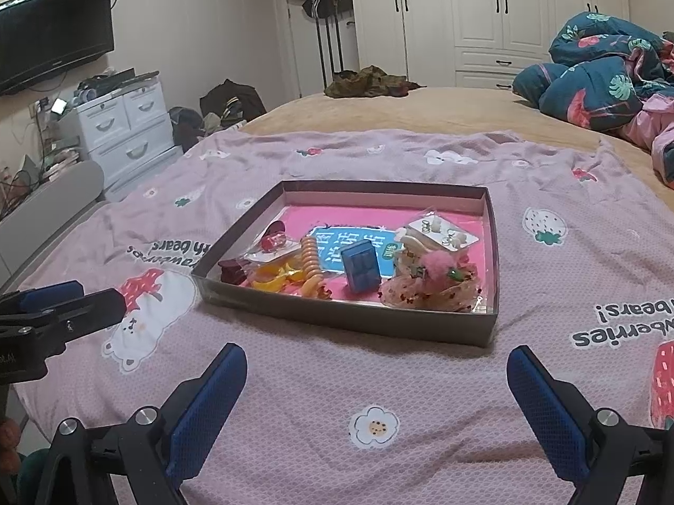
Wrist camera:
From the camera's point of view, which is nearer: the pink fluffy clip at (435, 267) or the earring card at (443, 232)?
pink fluffy clip
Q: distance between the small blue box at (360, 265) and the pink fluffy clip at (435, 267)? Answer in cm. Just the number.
7.9
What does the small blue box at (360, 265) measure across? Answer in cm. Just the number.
3.3
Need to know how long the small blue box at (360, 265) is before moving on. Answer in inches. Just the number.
2.0
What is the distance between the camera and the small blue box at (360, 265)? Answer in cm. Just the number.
30.5
